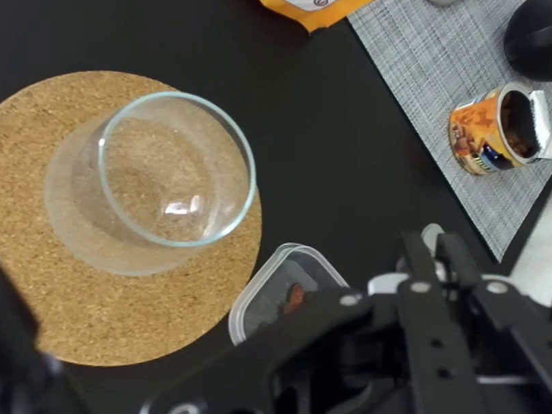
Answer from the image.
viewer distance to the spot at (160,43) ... 14.1 in.
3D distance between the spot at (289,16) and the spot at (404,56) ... 5.3 in.
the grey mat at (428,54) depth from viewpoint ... 19.9 in.
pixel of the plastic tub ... (305,268)
